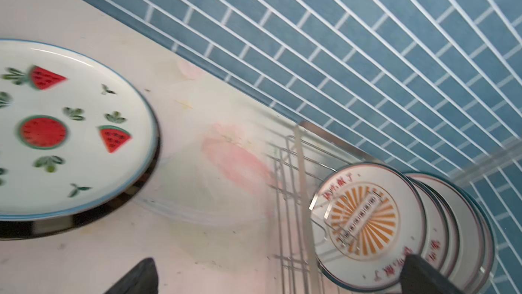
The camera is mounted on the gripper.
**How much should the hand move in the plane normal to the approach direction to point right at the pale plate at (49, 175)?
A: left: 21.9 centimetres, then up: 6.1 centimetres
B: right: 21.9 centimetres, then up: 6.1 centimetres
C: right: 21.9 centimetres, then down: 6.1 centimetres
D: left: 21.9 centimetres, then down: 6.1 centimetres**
D

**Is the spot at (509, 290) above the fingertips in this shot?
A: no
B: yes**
A

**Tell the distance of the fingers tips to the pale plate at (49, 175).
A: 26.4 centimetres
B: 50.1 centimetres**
A

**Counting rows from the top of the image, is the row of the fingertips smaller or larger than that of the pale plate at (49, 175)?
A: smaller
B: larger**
B

